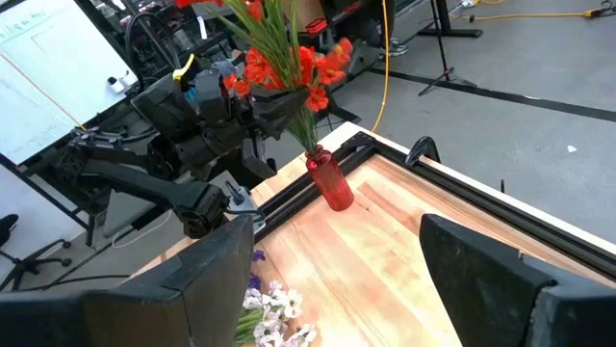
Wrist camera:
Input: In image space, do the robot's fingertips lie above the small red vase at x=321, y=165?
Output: no
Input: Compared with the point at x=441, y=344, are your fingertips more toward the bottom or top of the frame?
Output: top
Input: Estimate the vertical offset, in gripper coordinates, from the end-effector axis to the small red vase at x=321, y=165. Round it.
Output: down 12 cm
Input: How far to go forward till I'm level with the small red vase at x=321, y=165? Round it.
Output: around 41 cm
